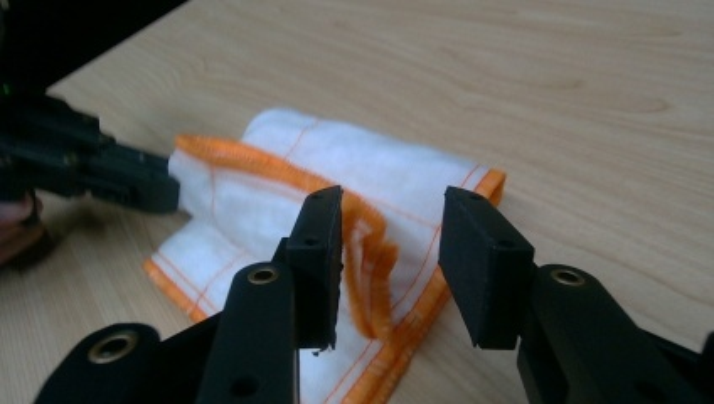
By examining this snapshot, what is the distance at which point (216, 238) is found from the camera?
0.196 metres

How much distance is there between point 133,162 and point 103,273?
0.080 metres

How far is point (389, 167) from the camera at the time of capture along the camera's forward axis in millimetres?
168

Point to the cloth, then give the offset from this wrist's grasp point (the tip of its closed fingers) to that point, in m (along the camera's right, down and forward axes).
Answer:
(278, 192), offset (-0.044, -0.011, 0.051)

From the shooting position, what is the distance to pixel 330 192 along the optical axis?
0.104 m

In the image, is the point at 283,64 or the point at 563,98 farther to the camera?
the point at 283,64

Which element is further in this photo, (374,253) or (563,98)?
(563,98)

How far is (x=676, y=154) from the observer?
0.547 feet

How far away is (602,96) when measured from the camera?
0.651ft

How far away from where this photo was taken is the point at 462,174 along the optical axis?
6.16 inches

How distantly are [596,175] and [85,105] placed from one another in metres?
0.451

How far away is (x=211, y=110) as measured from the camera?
0.299 metres

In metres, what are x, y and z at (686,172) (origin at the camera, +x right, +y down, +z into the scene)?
(0.145, -0.013, 0.160)

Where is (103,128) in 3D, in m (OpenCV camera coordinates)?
(-0.230, -0.066, 0.331)

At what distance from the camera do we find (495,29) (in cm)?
26.3

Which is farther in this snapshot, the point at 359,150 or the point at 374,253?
the point at 359,150

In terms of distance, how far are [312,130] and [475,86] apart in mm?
110
